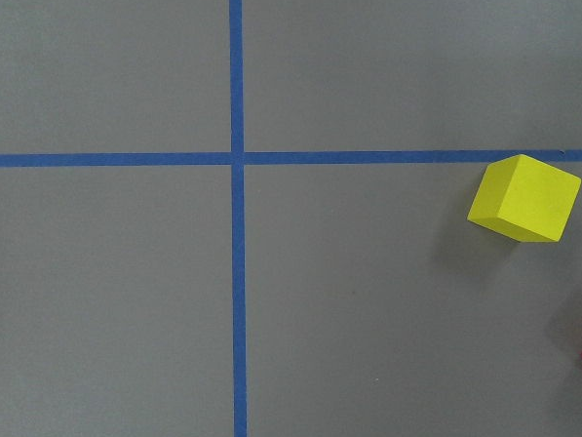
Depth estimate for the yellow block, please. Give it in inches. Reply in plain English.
Roughly 12.7 inches.
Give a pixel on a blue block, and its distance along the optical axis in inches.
I don't see any blue block in this image.
